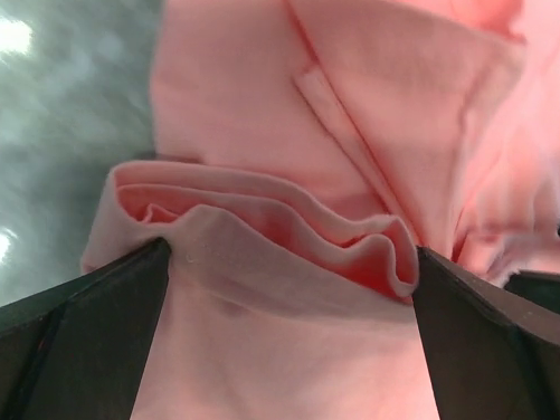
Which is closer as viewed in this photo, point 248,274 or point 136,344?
point 136,344

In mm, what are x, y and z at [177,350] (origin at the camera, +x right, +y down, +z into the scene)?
(-37, 51, 162)

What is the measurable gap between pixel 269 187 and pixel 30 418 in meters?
0.092

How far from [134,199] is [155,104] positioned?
32 mm

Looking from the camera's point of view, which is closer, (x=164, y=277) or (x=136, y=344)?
(x=136, y=344)

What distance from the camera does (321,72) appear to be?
0.500 ft

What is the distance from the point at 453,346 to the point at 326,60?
10.0 centimetres

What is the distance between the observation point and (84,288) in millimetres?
103

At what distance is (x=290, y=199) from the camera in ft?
0.502

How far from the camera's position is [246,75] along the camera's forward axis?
5.84 inches

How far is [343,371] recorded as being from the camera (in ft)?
0.615

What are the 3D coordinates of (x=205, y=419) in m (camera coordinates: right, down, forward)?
(-0.029, 0.082, 0.174)

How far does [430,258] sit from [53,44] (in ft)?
0.418

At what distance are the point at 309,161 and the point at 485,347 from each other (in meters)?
0.093

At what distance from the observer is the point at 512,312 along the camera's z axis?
0.086 m

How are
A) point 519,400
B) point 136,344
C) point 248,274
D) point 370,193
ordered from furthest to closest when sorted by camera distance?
point 370,193
point 248,274
point 136,344
point 519,400

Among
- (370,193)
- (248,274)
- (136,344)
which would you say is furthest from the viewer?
(370,193)

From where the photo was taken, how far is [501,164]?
0.648 ft

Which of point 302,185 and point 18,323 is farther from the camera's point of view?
point 302,185

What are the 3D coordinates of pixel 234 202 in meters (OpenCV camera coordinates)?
(-0.015, -0.002, 0.146)

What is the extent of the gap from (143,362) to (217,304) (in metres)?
0.034

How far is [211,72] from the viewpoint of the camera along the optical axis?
14.5 centimetres

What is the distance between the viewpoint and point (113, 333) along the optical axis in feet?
0.369
